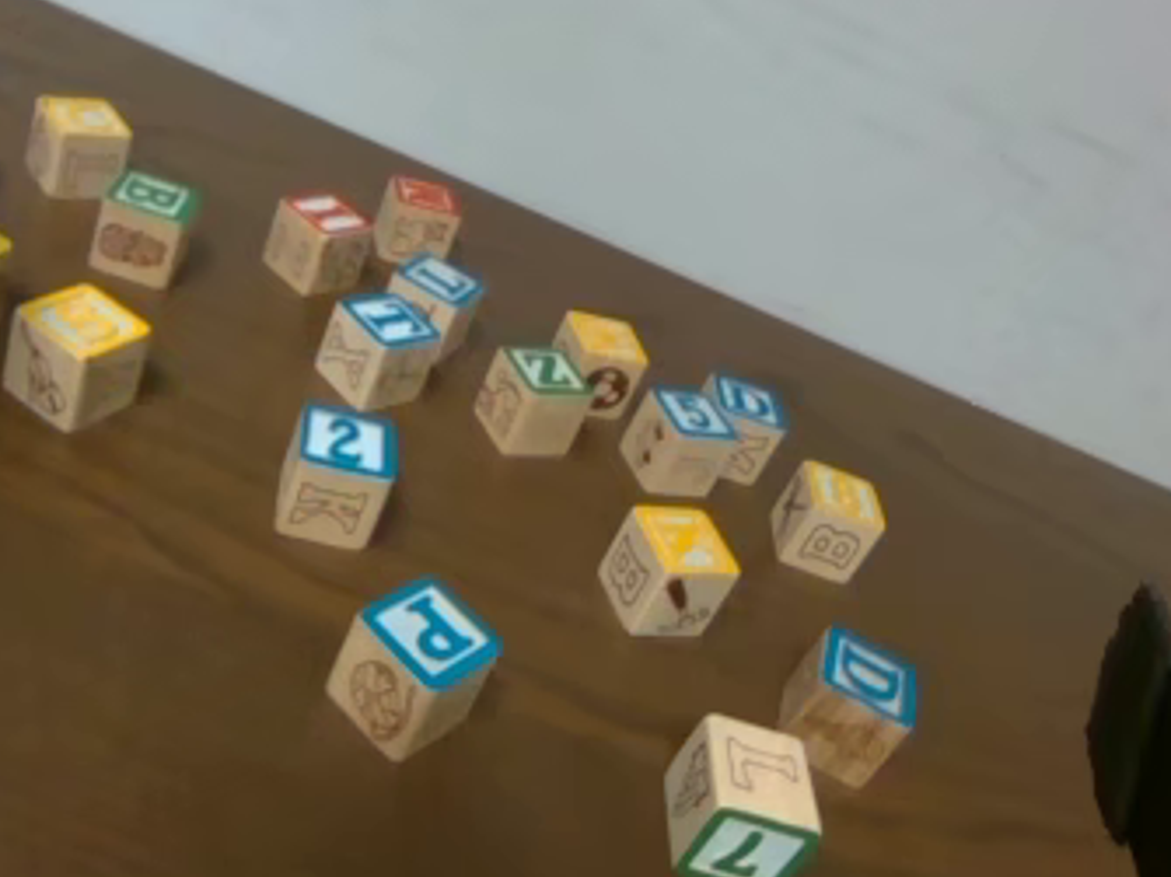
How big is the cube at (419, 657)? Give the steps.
Actual size ≈ 4.1 cm
Edge pixels: (356, 721), (467, 610)
Size in the image = √((467 - 356)² + (721 - 610)²) = 157 px
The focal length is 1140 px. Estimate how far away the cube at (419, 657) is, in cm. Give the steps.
Depth = focal length × actual size / size in the image = 1140 × 4.1 / 157 = 29.8 cm
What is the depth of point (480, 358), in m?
0.48
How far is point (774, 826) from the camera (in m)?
0.29
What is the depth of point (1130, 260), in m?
0.58
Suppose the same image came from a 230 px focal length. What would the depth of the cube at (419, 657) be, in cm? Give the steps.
Depth = focal length × actual size / size in the image = 230 × 4.1 / 157 = 6.0 cm
